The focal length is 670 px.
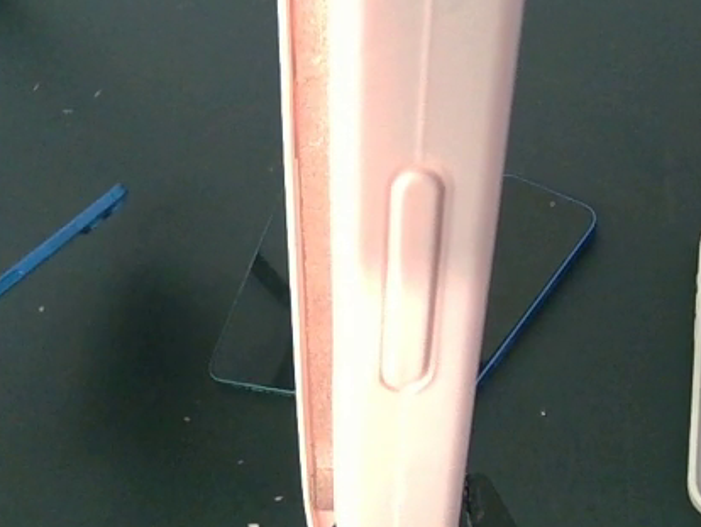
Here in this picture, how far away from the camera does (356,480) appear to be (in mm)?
56

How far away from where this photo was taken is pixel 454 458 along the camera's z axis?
0.181ft

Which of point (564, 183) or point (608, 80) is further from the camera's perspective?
point (608, 80)

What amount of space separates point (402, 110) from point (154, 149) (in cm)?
51.9

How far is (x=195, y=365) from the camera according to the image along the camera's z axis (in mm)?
399

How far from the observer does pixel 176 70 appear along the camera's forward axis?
587mm

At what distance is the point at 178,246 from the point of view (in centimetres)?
46.1

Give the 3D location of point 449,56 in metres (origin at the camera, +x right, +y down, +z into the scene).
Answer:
(0.006, -0.013, 0.041)

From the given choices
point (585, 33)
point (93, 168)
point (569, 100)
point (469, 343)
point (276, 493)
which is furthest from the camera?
point (93, 168)

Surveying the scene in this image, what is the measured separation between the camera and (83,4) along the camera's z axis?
2.357 feet

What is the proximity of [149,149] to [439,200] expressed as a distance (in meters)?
0.523

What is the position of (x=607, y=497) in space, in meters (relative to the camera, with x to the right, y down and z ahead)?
(0.113, 0.103, 0.280)

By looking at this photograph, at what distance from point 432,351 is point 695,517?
273 millimetres

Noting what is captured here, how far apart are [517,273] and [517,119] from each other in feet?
0.403

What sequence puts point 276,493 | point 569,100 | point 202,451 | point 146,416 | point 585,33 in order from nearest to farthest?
1. point 276,493
2. point 202,451
3. point 146,416
4. point 569,100
5. point 585,33

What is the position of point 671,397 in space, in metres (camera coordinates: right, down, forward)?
(0.149, 0.062, 0.294)

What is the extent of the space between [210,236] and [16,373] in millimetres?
155

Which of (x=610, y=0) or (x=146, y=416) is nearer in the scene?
(x=146, y=416)

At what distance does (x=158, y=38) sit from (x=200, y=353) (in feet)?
1.165

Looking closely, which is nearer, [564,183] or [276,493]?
[276,493]

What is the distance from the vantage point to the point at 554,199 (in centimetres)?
36.9

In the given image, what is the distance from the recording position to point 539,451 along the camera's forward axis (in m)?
0.302

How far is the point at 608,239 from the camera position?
1.153 ft
